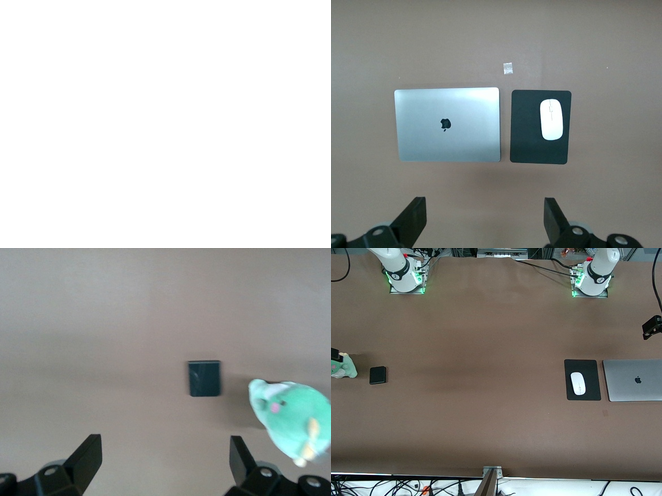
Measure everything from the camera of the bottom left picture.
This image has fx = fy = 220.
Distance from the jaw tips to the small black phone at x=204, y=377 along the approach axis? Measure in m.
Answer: 0.347
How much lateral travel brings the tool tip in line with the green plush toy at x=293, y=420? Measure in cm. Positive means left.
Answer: -18.4
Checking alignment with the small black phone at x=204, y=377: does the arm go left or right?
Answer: right
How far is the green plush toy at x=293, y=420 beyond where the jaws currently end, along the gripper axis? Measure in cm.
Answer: 16.4
